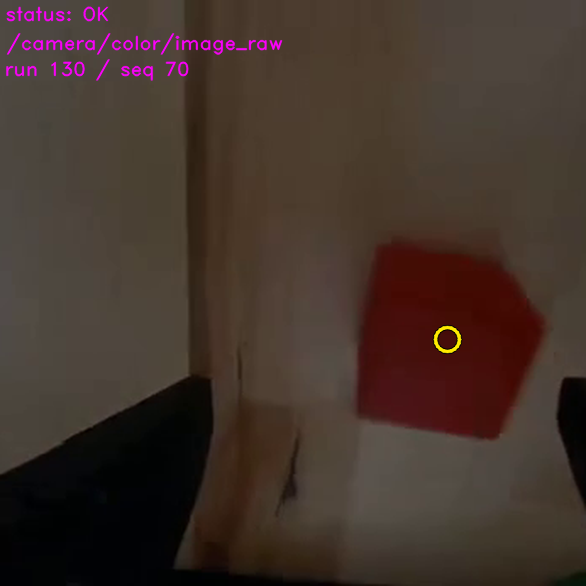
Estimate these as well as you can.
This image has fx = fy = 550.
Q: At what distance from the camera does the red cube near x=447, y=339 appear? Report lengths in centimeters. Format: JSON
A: {"value_cm": 11.1}
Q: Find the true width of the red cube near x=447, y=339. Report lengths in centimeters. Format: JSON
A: {"value_cm": 3.9}
